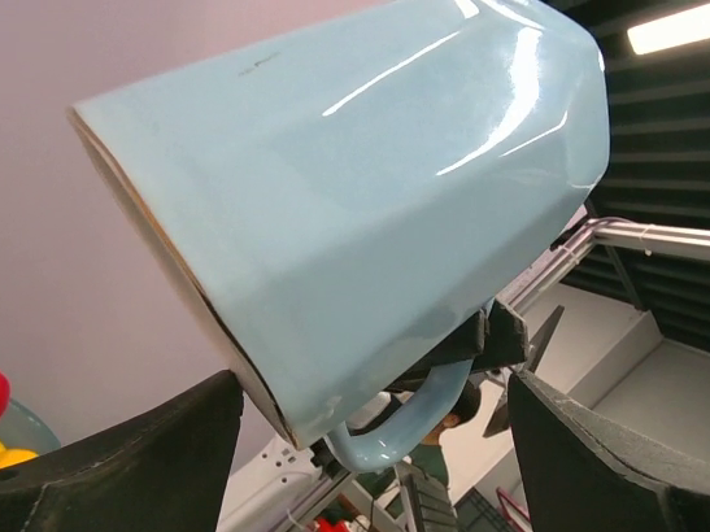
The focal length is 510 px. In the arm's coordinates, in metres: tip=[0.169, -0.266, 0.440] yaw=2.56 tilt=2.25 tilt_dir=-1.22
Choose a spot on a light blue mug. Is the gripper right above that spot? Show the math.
Light blue mug: pixel (336, 184)
Spot straight below the gripper: (334, 421)
Offset right in the image ≈ -0.022 m
Offset up in the image ≈ -0.070 m (as if seen from straight overhead; perspective puts the point's pixel above the landing spot)
Image right, in the arm's axes = (cos(yaw), sin(yaw)) = (cos(2.56), sin(2.56)) = (-0.836, 0.549)
Image up, in the arm's axes = (-sin(yaw), cos(yaw)) = (-0.549, -0.836)
Move = offset right * image right + offset up * image up = -0.022 * (-0.836, 0.549) + (-0.070) * (-0.549, -0.836) = (0.057, 0.046) m
Goal = tip + move = (0.169, -0.266) + (0.057, 0.046) = (0.226, -0.220) m
Length of the move = sqrt(0.057^2 + 0.046^2) = 0.073 m
Lined up (within 0.02 m)? 0.073 >= 0.02, so no
